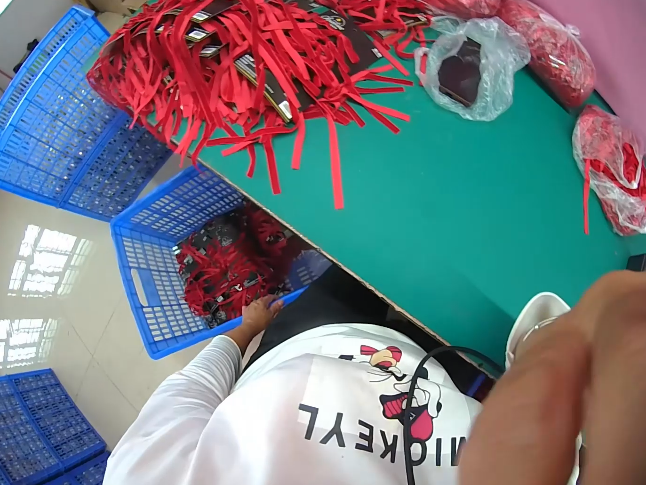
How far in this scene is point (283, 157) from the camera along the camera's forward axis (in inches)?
15.01

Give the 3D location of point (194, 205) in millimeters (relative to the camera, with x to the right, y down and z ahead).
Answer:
(-526, -151, 1094)

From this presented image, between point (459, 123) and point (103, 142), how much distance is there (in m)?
1.580

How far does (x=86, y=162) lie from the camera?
1.088 meters

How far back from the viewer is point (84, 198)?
129.6 centimetres

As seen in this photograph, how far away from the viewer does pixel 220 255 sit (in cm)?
115.0

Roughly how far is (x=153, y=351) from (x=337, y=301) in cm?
69.1

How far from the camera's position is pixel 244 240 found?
107.0 centimetres

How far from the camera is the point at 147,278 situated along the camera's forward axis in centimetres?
97.3

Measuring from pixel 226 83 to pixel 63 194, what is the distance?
4.924ft

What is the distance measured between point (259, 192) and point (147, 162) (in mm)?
1489

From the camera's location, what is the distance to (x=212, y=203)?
1.160 meters

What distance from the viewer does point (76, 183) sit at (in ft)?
3.612

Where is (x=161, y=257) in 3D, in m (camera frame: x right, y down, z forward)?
(-0.735, 0.071, 1.165)

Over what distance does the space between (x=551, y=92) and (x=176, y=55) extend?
708 millimetres

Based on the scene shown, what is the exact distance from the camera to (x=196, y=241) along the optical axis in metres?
1.216

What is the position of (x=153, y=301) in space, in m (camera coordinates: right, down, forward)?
(-0.638, 0.222, 0.934)

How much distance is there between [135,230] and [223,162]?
34.84 inches
